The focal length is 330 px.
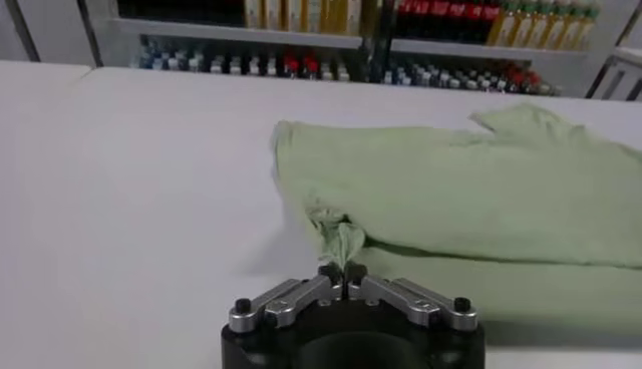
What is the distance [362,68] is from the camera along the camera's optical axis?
1.284 metres

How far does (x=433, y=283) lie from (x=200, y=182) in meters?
0.250

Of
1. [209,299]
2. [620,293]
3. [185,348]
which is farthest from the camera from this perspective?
[620,293]

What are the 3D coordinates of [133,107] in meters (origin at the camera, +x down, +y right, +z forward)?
(-0.116, -0.265, 0.464)

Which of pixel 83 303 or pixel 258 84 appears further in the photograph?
pixel 258 84

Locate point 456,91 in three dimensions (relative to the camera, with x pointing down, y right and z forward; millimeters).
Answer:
(-194, 268, 652)

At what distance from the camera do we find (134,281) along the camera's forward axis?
0.251 meters

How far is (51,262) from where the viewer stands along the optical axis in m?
0.255

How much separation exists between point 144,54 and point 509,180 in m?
1.428

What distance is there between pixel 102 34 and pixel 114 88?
32.97 inches

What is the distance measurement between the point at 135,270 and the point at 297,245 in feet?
0.430

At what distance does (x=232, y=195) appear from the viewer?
1.118 ft

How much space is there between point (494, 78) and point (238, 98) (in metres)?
1.358

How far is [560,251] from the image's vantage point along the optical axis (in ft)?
1.032

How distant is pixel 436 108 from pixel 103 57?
1.156m

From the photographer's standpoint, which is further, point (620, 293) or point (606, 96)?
point (606, 96)

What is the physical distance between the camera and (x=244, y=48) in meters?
1.450

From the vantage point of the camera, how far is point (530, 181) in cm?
41.1

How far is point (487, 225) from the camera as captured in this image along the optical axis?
0.331m

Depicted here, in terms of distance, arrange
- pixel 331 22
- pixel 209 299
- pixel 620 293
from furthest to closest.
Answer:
pixel 331 22 > pixel 620 293 > pixel 209 299

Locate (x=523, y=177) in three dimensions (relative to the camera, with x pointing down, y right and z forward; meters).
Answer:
(-0.015, 0.257, 0.418)

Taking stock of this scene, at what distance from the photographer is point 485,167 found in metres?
0.427

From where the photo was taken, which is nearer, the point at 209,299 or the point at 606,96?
the point at 209,299
